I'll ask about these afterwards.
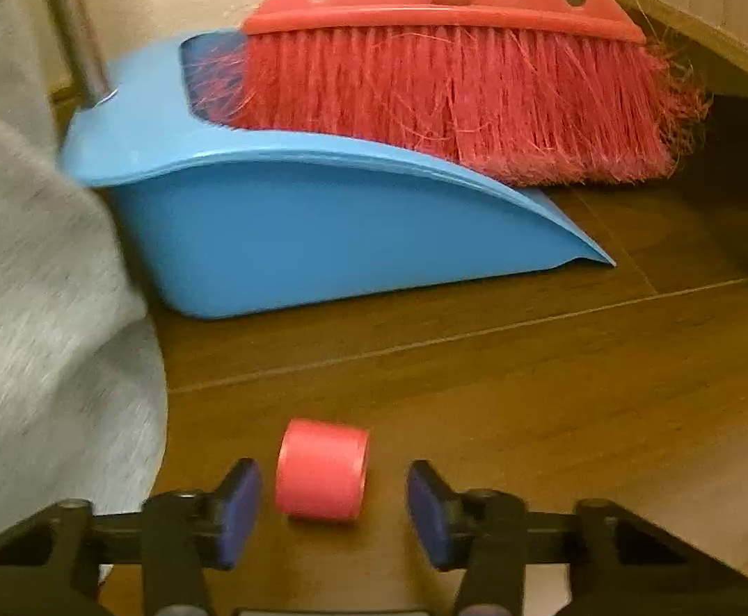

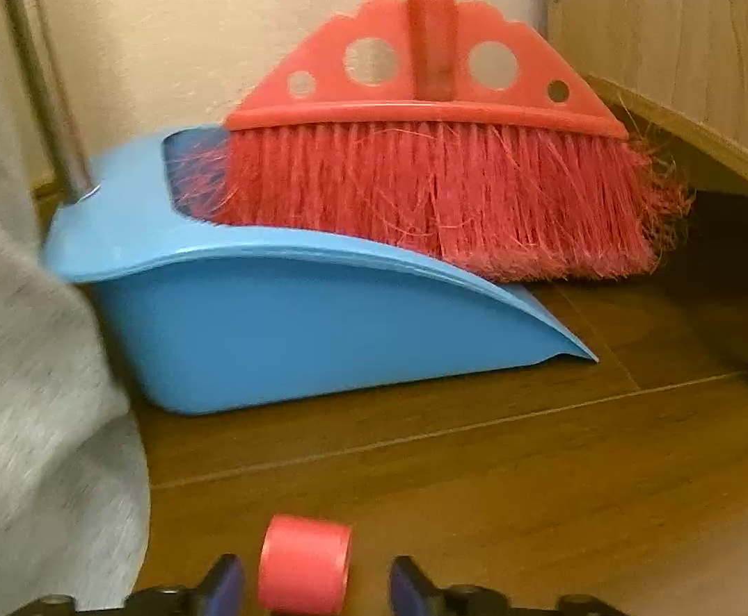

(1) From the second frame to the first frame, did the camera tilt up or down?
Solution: down
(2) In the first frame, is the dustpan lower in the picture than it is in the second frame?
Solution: no
